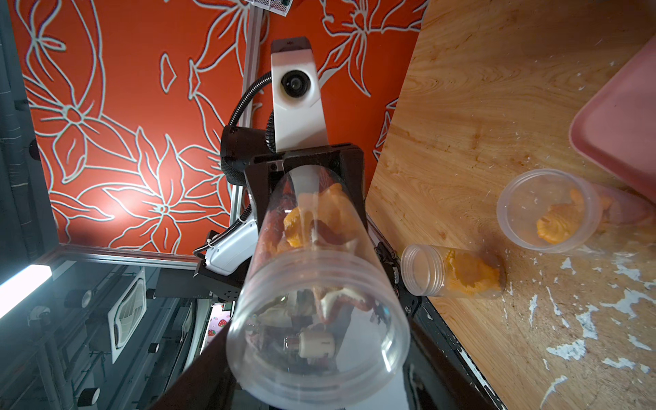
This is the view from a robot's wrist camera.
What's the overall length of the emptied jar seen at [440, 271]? 0.142m
